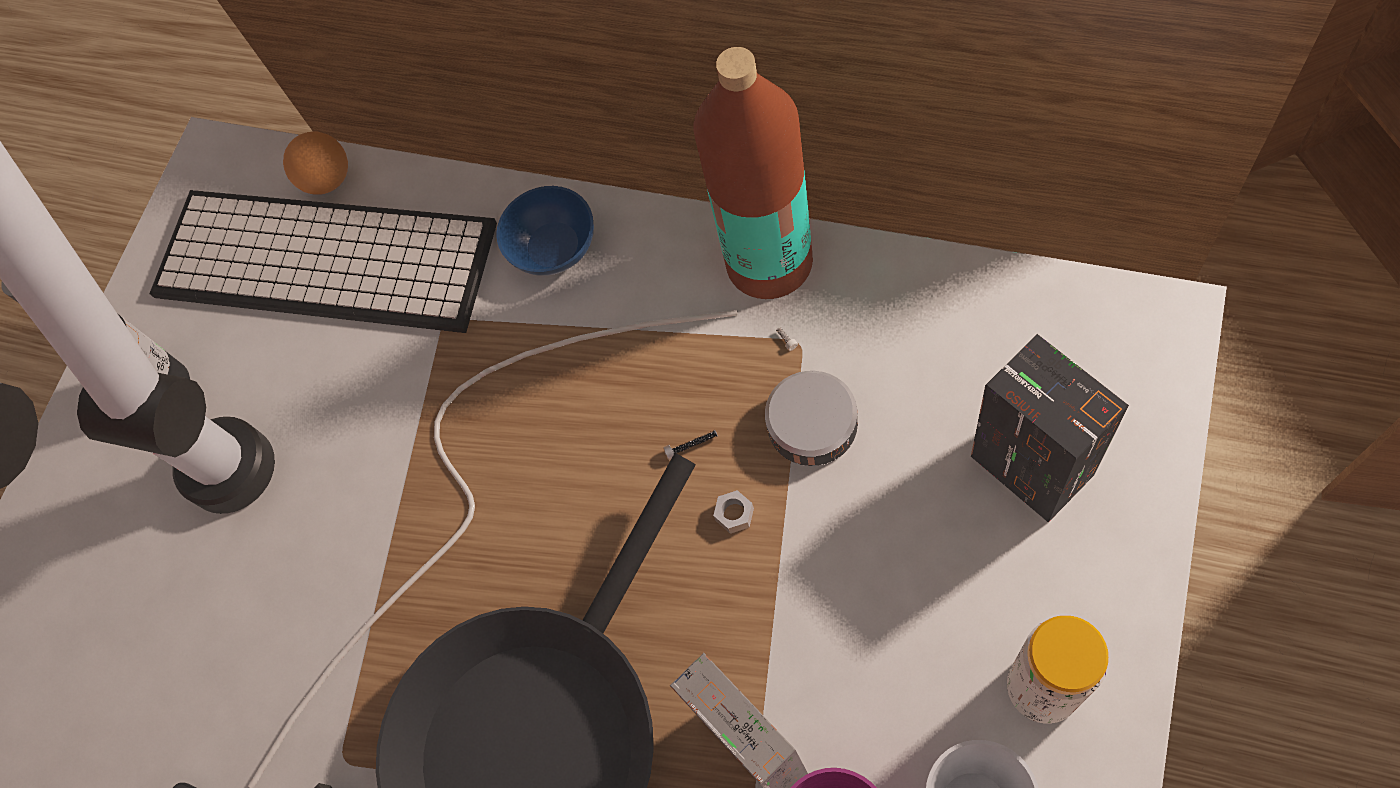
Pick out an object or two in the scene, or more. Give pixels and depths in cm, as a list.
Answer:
- box (1045, 427): 93.0 cm
- bowl (545, 230): 125.7 cm

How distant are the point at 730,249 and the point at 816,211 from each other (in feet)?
1.265

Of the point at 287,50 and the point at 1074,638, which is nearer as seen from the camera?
the point at 1074,638

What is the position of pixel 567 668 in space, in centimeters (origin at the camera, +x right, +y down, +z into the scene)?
(-11.8, 24.5, 107.2)

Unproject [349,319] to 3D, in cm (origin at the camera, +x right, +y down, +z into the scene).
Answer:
(-36.3, -7.7, 124.7)

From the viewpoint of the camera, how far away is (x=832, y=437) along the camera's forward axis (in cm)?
109.1

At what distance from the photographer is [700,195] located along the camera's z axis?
5.004ft

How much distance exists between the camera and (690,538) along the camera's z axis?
110.8cm

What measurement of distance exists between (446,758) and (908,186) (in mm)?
793

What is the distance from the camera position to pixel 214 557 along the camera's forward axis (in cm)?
116.7

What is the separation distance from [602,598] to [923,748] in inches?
11.80

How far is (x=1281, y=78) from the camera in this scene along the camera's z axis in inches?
41.86

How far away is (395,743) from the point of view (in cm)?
103.9

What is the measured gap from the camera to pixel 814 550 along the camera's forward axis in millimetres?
1088

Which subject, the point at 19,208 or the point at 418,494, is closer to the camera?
the point at 19,208

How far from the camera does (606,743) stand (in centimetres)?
104.2

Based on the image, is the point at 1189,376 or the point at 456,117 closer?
the point at 1189,376

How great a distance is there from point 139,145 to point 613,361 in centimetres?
164.6
